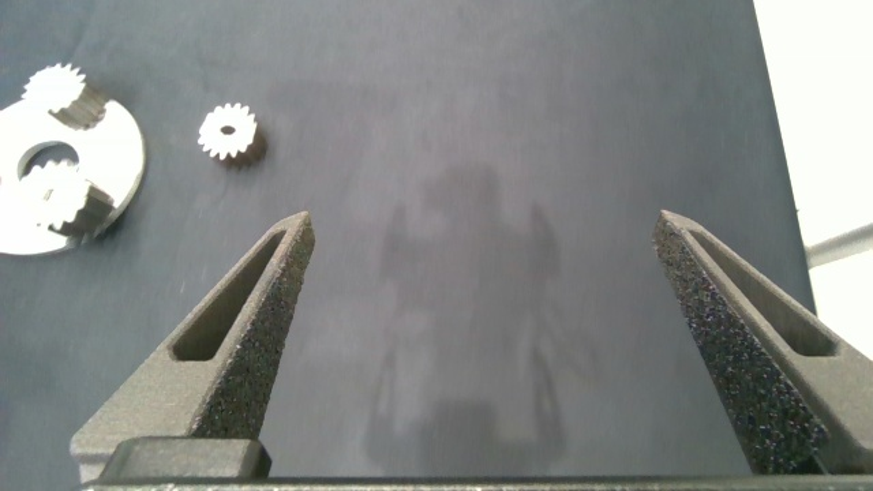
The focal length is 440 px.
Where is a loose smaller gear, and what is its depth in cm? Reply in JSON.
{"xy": [229, 134], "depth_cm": 34.0}
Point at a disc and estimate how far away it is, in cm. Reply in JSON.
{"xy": [120, 153], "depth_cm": 35.0}
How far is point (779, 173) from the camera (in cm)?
35.6
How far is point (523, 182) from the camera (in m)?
0.352
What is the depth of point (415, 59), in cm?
38.4
